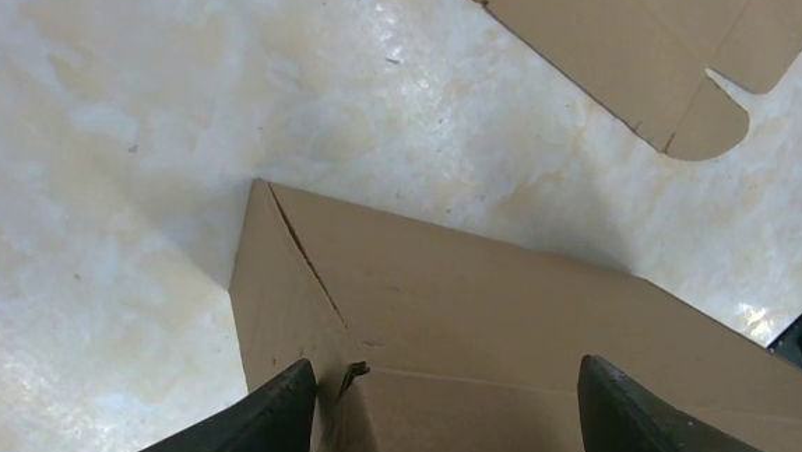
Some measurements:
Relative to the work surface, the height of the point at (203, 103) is 0 millimeters.
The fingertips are 187 millimeters off the work surface.
